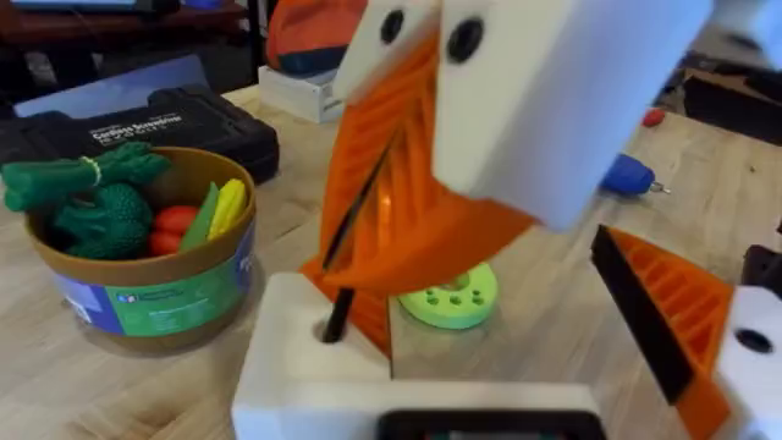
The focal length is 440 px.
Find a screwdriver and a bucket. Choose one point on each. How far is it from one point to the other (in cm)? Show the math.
Screwdriver: pixel (631, 181), depth ≈ 54.1 cm
Bucket: pixel (161, 301), depth ≈ 27.6 cm
Difference across the image ≈ 44.7 cm
Depth difference = 54.1 − 27.6 = 26.5 cm
Straight-line distance = √(difference across the image² + depth difference²) = √(44.7² + 26.5²) = 52.0 cm
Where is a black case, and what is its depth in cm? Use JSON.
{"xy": [188, 117], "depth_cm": 47.7}
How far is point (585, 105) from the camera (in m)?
0.096
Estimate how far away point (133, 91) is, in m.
1.407
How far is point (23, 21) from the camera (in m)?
1.170
